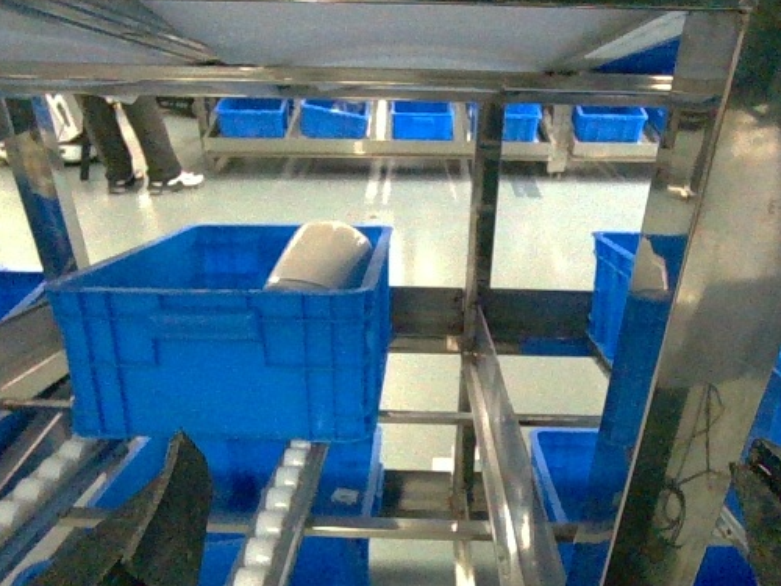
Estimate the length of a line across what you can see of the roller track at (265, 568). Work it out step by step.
Actual span: about 4.5 cm
Endpoints: (237, 560), (290, 576)
Span in the image = sqrt((290 - 237)^2 + (576 - 560)^2) = 55 px
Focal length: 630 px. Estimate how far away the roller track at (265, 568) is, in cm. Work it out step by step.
Depth = focal length * actual span / span in the image = 630 * 4.5 / 55 = 51.5 cm
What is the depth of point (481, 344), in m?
0.90
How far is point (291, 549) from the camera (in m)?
0.54
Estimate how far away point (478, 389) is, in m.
0.80
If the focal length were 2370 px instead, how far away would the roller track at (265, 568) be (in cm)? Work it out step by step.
Depth = focal length * actual span / span in the image = 2370 * 4.5 / 55 = 193.9 cm
